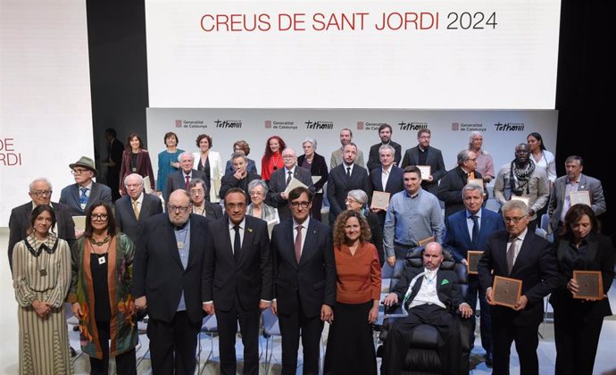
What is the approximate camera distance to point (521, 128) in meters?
8.31

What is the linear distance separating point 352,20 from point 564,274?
511cm

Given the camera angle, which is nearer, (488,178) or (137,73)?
(488,178)

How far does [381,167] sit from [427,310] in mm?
2186

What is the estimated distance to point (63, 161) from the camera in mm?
8961

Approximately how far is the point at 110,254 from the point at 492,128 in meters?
6.50

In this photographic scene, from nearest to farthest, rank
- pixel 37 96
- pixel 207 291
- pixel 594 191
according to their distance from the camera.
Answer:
pixel 207 291 < pixel 594 191 < pixel 37 96

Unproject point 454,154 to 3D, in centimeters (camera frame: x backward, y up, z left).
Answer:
(-853, 53, -232)

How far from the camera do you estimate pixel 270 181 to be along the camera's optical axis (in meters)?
5.95

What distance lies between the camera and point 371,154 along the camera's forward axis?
23.0 feet

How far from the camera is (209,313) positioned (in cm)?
372

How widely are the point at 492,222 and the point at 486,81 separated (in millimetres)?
3984

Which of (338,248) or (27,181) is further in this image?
(27,181)

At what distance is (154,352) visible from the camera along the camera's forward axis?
3.73 m

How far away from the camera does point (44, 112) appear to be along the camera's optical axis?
29.0 ft

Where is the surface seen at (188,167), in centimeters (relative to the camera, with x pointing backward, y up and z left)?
(-600, 22, 133)

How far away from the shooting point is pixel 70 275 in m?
3.73

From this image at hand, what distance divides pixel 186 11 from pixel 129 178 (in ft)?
13.2

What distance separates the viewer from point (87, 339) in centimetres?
374

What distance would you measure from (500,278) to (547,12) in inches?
206

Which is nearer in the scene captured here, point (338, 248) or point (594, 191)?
point (338, 248)

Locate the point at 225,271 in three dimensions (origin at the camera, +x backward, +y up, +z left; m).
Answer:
(-3.66, -0.57, 0.56)

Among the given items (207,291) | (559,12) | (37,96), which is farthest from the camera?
(37,96)
